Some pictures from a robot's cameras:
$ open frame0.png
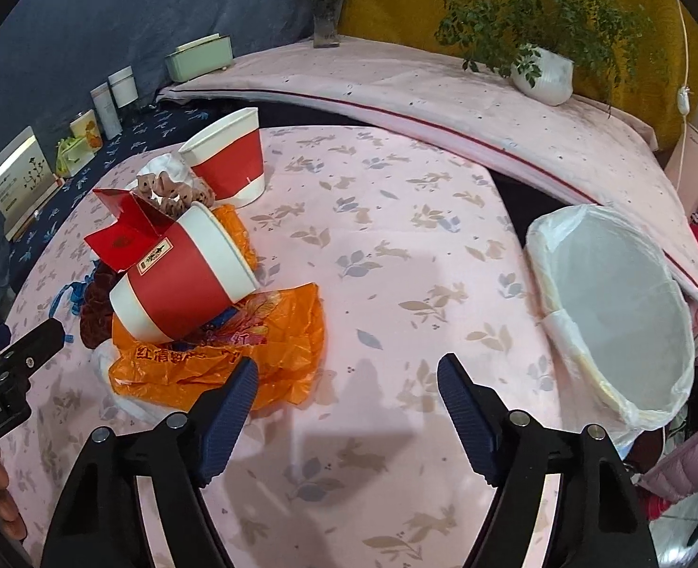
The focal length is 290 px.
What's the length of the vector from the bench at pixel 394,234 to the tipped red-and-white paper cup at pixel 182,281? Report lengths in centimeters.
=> Looks like 17.0 cm.
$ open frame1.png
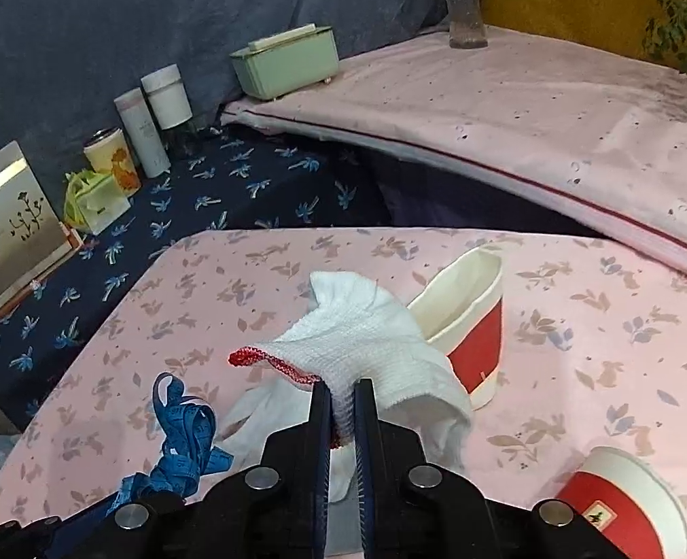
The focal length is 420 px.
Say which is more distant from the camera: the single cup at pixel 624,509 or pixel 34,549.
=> That would be the single cup at pixel 624,509.
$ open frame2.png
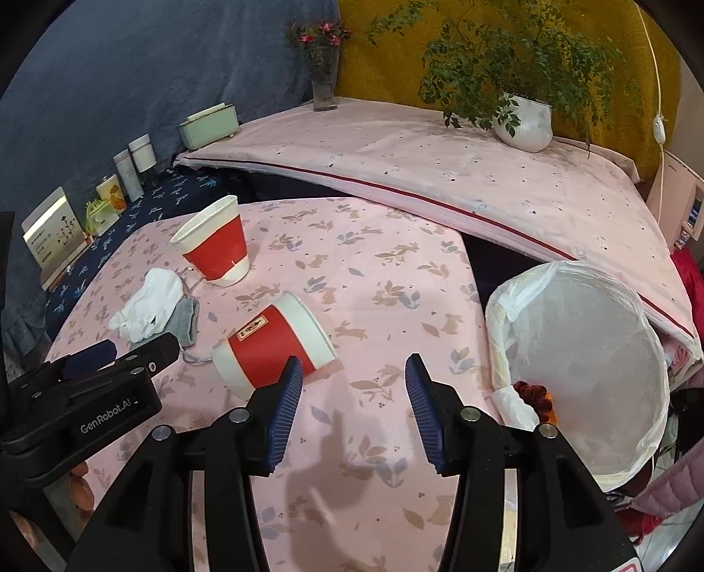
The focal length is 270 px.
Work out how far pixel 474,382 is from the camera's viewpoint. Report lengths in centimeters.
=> Approximately 19.4 cm.
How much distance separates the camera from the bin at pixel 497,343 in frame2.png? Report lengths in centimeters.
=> Somewhere near 19.7 cm.
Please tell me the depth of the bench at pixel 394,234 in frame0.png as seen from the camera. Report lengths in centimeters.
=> Estimated at 24.6 cm.
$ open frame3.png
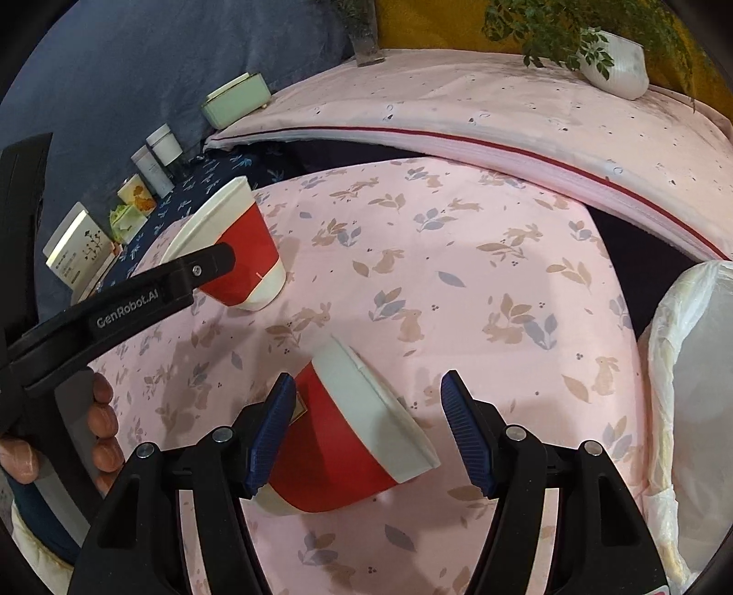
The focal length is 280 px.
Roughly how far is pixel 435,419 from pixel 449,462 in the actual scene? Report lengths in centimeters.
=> Roughly 2.5 cm in a straight line.
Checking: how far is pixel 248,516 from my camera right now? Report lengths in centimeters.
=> Approximately 12.6 cm.
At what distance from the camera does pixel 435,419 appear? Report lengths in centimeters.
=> It's 13.5 cm away.
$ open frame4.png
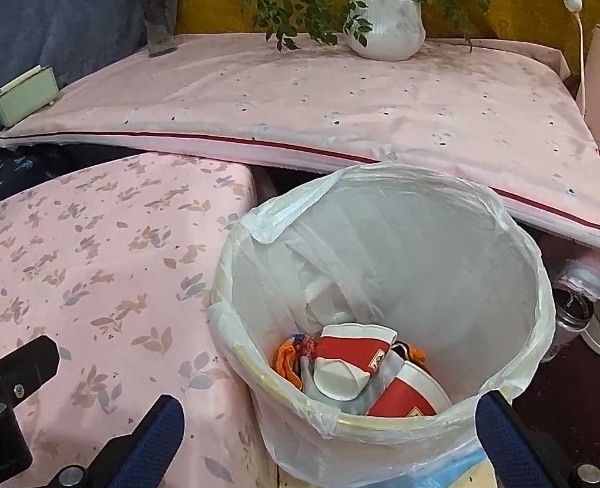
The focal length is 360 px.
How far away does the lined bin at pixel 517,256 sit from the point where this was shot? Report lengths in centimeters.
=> 26.4 cm or so.
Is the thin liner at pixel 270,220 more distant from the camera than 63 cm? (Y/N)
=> N.
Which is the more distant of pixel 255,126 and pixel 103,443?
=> Pixel 255,126 is further.
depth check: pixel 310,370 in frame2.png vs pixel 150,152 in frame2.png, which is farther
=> That would be pixel 150,152 in frame2.png.
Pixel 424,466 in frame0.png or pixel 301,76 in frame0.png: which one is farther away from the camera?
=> Farther: pixel 301,76 in frame0.png
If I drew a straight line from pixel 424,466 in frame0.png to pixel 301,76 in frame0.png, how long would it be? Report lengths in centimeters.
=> I'd say 58.1 cm.
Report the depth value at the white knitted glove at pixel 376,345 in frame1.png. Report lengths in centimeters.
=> Around 14.3 cm.
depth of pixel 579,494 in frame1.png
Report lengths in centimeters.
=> Approximately 17.4 cm.
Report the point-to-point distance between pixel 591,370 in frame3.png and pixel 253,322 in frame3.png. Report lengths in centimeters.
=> I get 23.4 cm.
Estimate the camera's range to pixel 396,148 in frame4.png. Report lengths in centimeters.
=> It's 33.8 cm away.
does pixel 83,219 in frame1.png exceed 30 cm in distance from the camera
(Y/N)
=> Y.
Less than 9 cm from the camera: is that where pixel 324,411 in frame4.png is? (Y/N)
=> N.
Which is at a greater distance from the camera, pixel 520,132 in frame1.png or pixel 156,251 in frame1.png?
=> Pixel 156,251 in frame1.png is further away.
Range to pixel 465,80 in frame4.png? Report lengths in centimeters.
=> Depth: 55.4 cm.
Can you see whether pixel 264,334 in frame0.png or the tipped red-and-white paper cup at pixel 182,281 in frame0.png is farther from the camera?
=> pixel 264,334 in frame0.png
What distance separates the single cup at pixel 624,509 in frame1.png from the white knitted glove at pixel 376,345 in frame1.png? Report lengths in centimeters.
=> My estimate is 15.5 cm.
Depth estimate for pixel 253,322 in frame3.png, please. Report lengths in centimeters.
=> Somewhere near 21.2 cm.
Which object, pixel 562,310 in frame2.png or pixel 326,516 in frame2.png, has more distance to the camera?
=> I'd go with pixel 562,310 in frame2.png.
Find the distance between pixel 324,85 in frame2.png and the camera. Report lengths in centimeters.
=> Depth: 83.2 cm.
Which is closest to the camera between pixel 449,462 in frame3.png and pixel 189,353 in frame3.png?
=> Pixel 449,462 in frame3.png sits closer.
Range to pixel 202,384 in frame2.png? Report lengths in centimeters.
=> 21.2 cm, roughly.
